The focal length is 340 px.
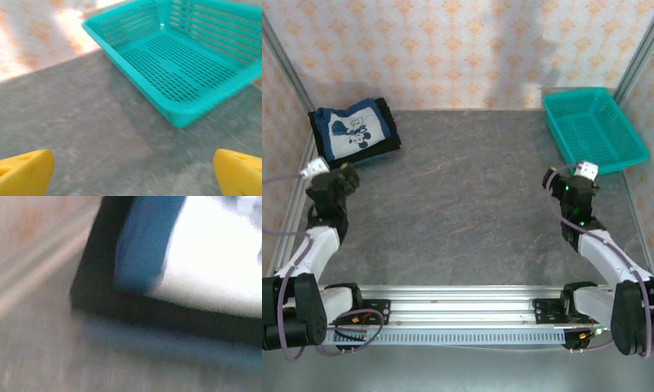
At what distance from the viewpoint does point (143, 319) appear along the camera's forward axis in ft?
0.74

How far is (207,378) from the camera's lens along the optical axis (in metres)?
0.28

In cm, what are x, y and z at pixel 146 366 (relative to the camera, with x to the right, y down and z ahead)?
(1.3, 6.1, 27.8)

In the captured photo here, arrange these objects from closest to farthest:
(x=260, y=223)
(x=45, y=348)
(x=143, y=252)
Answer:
(x=143, y=252) < (x=260, y=223) < (x=45, y=348)

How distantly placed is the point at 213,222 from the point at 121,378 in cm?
13.8

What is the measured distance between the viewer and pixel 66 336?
28.4cm

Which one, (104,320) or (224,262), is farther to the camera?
(104,320)

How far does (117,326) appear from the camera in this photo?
0.24 m

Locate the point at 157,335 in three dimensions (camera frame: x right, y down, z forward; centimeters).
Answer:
(1.9, 2.9, 23.7)

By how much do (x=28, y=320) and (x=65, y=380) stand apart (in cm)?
6.5

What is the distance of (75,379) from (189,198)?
6.18 inches

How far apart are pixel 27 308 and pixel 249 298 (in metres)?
0.19

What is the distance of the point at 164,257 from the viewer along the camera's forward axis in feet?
0.68

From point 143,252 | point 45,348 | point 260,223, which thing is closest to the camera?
point 143,252

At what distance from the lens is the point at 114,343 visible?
0.29 m

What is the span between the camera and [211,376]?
0.28 m

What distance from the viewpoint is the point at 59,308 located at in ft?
0.99

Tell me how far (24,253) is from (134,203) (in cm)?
16.6

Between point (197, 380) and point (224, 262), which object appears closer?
point (224, 262)

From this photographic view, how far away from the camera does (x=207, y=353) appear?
0.24 meters

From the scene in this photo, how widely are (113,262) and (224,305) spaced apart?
0.08 metres

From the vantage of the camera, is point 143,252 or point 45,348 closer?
point 143,252

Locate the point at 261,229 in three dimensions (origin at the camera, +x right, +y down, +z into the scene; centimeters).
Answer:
(9.0, -4.4, 22.9)
